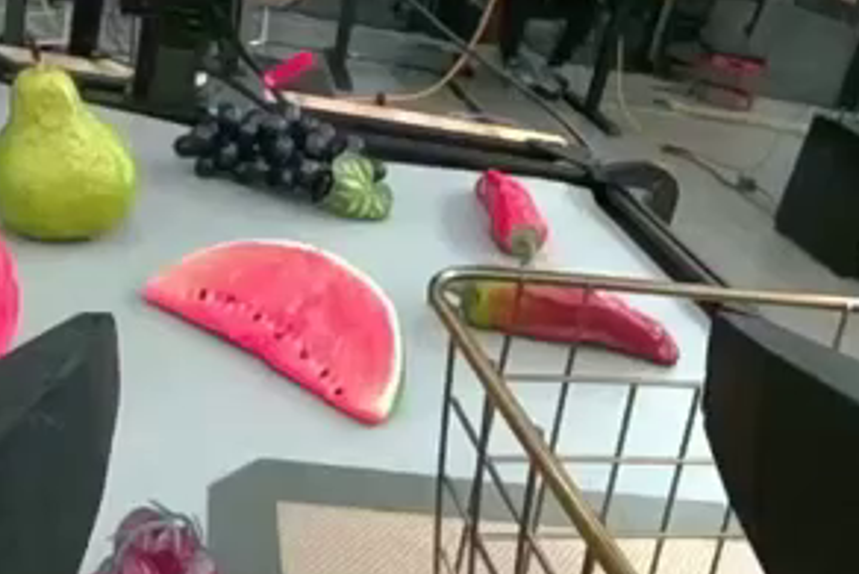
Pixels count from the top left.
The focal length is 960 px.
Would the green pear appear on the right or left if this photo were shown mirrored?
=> Right.
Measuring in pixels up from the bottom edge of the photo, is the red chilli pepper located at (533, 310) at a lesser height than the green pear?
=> Yes.
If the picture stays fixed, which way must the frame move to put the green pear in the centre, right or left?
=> Left.
